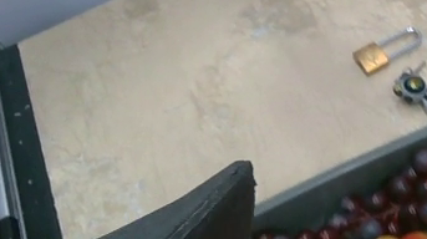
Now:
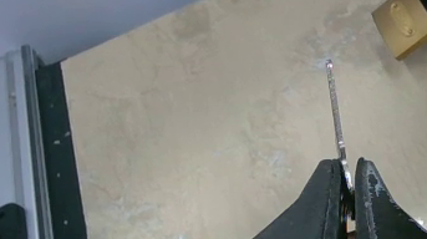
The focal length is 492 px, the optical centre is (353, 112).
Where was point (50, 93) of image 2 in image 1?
[9, 72]
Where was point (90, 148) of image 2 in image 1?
[50, 116]
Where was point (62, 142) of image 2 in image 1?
[23, 114]
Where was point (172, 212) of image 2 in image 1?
[128, 163]
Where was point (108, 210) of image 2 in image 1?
[70, 166]
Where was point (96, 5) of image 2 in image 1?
out of view
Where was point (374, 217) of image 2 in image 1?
on the gripper
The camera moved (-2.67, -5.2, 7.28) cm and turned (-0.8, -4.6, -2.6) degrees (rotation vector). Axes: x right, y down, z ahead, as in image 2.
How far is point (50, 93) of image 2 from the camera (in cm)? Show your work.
Same point in image 1: (9, 72)
Lens distortion: too large to triangulate
Estimated depth ≈ 52.4 cm
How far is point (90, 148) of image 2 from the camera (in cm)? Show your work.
Same point in image 1: (50, 116)
Lens distortion: small
Corrected for the turn = (50, 116) rotated by (0.8, 4.6, 2.6) degrees = (102, 97)
Disparity in y = 97 − 148 = -51 px
Pixels from centre = 97 − 112 = -15 px
Depth = (focal length × move down − pixels from centre × move ahead) / disparity = (492 × (-5.2) − (-15) × 7.28) / (-51) = (-2558.4 − (-109.2)) / (-51) = -2449.2 / (-51) = 48.0 cm
